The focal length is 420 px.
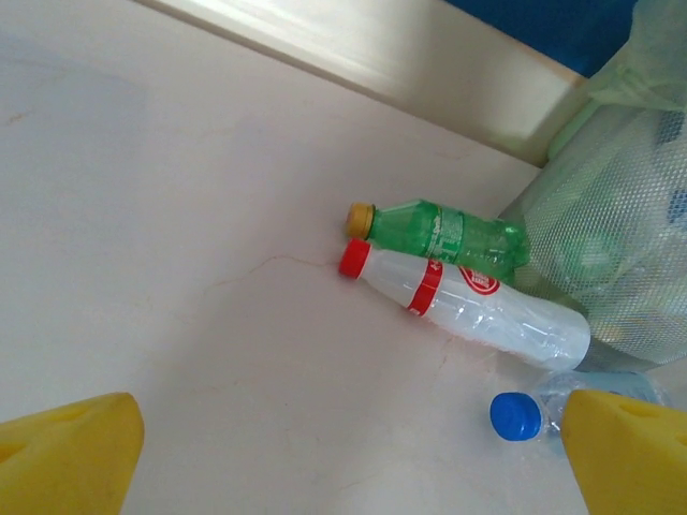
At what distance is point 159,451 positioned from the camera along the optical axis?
21.9 centimetres

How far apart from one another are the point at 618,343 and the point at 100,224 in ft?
1.377

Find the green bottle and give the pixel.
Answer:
[440,230]

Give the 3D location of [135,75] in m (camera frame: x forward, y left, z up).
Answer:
(0.383, 0.191, 0.166)

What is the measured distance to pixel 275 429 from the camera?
251 mm

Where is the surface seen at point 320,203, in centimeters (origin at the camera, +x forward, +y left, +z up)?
(38.4, 2.2, 4.9)

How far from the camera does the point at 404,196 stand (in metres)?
0.445

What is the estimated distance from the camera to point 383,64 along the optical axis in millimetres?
542

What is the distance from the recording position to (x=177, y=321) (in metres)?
0.264

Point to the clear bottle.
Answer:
(537, 412)

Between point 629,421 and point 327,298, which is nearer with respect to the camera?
point 629,421

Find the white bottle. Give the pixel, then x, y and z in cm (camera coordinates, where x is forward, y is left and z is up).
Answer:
(472, 306), at (31.9, -9.7, -3.7)

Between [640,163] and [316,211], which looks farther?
[316,211]

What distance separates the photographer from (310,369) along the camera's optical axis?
0.930ft

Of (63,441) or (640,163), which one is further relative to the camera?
(640,163)

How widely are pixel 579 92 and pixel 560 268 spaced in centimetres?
34.1

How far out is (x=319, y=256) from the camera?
1.133 ft

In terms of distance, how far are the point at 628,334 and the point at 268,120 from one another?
38.2 cm

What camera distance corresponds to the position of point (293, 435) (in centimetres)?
25.3

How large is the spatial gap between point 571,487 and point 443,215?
230 mm
